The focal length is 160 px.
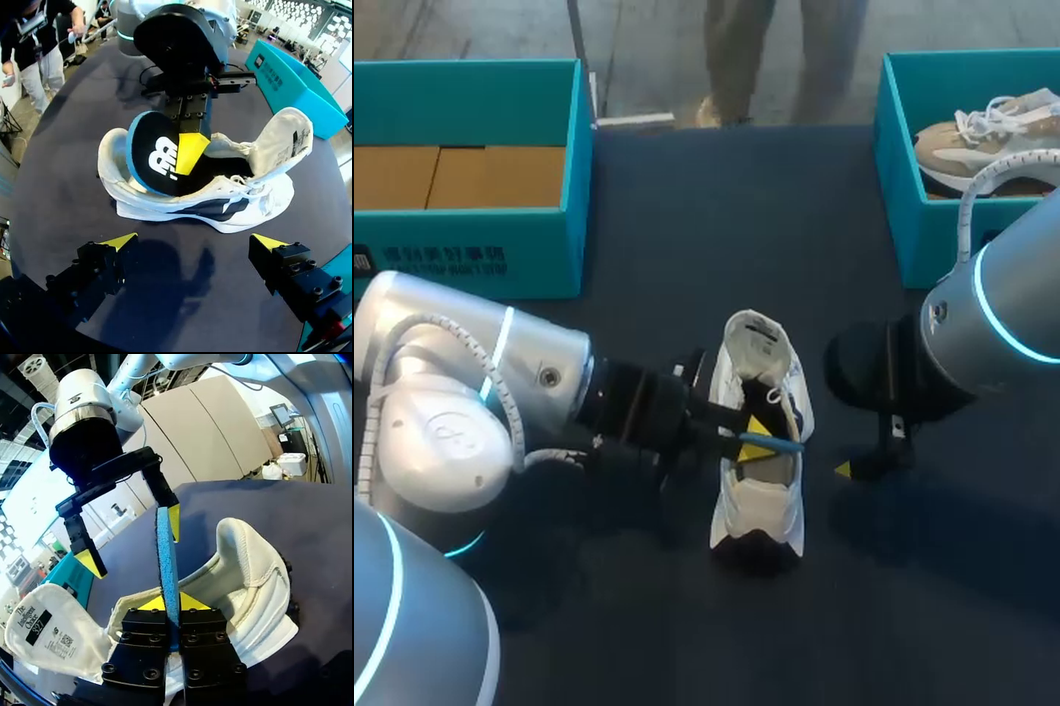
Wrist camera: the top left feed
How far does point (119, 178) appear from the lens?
0.134 metres

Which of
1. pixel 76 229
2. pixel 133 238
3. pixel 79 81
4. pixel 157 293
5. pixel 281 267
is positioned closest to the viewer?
pixel 281 267

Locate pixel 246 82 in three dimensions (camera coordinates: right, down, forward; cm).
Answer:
(6.3, -8.9, 11.5)

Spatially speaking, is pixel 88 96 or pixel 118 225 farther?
pixel 88 96

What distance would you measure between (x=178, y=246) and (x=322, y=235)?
34.8 centimetres

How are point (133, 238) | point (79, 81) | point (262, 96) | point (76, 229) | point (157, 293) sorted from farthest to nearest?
1. point (262, 96)
2. point (79, 81)
3. point (76, 229)
4. point (157, 293)
5. point (133, 238)

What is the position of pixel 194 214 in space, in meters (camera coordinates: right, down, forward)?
(0.021, 0.045, 0.176)

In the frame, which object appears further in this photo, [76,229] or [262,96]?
[262,96]

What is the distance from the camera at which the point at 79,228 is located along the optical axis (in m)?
0.194

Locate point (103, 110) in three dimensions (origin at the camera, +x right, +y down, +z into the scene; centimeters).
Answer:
(-16.0, -14.1, 28.7)

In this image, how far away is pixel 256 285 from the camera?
18.1 centimetres

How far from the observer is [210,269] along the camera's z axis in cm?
19.2

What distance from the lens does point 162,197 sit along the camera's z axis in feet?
0.478

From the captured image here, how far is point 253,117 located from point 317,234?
332 mm

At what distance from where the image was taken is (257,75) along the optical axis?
406 mm

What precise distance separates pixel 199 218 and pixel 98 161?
0.144 metres

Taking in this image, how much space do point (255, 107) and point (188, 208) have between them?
35.9 cm

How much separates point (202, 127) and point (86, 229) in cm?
21.1

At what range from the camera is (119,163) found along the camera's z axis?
13.6 cm

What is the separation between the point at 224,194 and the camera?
0.448ft

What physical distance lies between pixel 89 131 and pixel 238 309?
41.6 cm

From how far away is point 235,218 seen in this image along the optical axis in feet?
0.606

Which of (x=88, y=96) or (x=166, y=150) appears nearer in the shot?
(x=166, y=150)
